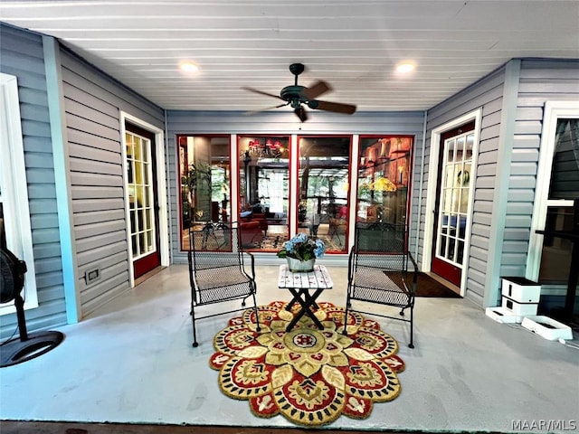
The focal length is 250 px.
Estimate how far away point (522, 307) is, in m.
2.422
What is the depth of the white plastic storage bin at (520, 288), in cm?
240.2
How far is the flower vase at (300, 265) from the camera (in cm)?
236.1
